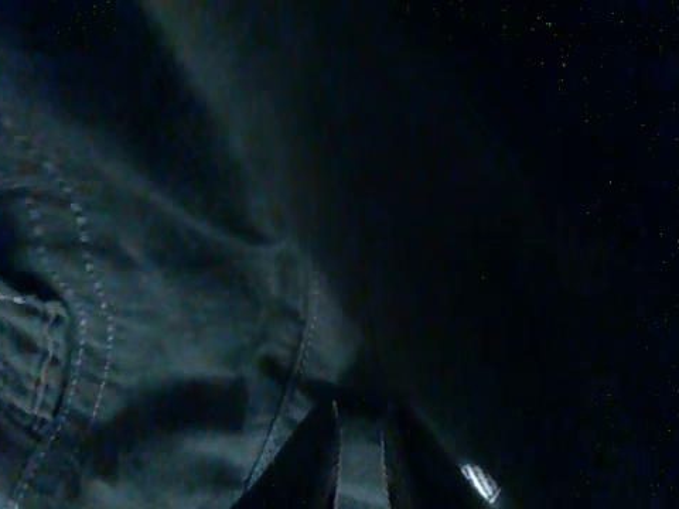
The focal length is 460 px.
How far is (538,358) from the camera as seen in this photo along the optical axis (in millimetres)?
93

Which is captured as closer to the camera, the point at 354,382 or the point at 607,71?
the point at 607,71

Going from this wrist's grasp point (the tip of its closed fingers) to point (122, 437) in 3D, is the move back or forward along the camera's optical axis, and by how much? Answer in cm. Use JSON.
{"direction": "forward", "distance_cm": 3.5}

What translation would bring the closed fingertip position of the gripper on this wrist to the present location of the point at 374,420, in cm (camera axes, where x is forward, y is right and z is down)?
(1.2, 0.4, 0.4)

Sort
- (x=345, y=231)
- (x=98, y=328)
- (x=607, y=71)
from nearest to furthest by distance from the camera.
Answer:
1. (x=607, y=71)
2. (x=345, y=231)
3. (x=98, y=328)

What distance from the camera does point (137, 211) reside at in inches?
4.32

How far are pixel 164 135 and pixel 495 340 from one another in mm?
82

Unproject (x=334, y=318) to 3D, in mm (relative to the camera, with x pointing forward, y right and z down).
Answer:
(103, -1, 14)

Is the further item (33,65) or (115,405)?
(115,405)

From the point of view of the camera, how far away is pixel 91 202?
111 millimetres

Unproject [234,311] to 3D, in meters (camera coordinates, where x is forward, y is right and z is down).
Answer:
(0.111, -0.025, 0.014)

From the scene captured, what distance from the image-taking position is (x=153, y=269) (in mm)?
114

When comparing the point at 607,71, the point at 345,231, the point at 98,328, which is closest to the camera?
the point at 607,71

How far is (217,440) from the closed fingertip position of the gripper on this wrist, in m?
0.049

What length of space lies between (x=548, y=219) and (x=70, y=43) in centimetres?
9.9

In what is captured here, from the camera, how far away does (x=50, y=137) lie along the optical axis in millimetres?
106

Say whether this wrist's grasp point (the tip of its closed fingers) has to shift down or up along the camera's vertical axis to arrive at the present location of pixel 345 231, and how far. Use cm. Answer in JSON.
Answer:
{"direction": "up", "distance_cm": 3.9}

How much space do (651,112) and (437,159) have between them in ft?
0.114

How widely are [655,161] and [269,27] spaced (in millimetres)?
70

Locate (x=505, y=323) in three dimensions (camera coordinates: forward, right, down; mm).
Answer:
(91, 34, 14)

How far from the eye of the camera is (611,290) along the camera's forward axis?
84 millimetres

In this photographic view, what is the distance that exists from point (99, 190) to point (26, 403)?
0.230 feet

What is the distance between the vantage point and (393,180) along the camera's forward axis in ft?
0.284

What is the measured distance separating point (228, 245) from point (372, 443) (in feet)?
0.189

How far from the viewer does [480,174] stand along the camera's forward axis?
0.269 feet

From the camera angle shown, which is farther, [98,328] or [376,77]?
[98,328]

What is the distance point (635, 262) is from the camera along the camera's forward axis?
80mm
